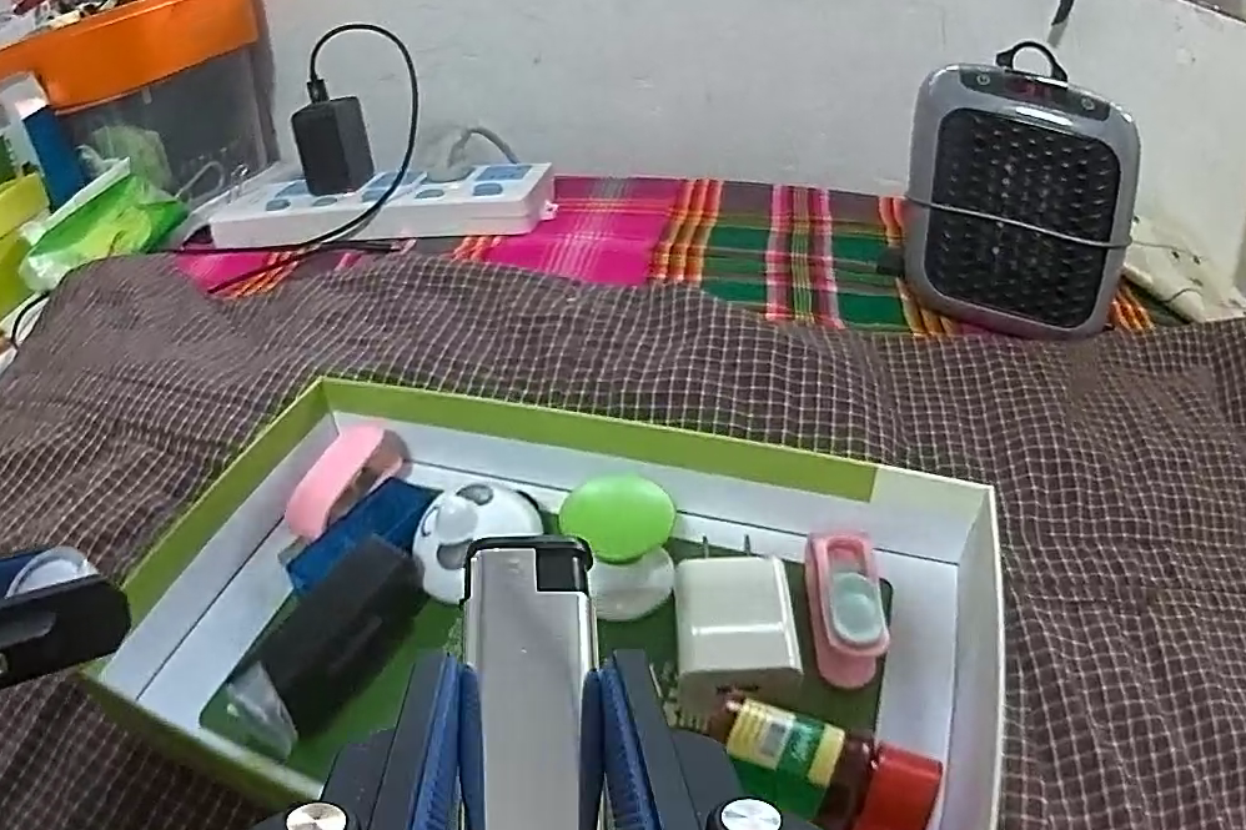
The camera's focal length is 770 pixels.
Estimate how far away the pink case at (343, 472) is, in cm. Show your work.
Real size ≈ 4.8 cm
Edge pixels: (286, 519), (393, 433)
Size in the image = √((393 − 286)² + (519 − 433)²) = 137 px
Depth = focal length × real size / size in the image = 770 × 4.8 / 137 = 27.0 cm
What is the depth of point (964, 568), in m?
0.206
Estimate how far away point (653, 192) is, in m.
0.506
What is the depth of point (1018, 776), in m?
0.159
